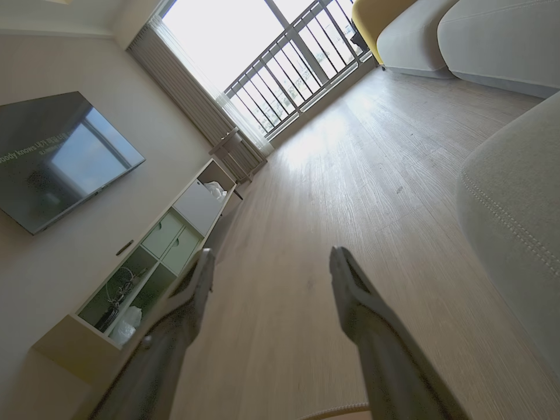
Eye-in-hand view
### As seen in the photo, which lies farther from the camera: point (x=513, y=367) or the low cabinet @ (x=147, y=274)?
low cabinet @ (x=147, y=274)

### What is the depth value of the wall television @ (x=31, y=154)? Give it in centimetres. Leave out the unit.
153.8

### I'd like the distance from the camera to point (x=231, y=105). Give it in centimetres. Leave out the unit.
331.5

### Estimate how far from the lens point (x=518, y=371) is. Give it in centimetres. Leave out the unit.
48.6

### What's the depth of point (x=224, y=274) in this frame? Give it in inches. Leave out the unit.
65.3

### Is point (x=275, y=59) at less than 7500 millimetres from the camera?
yes

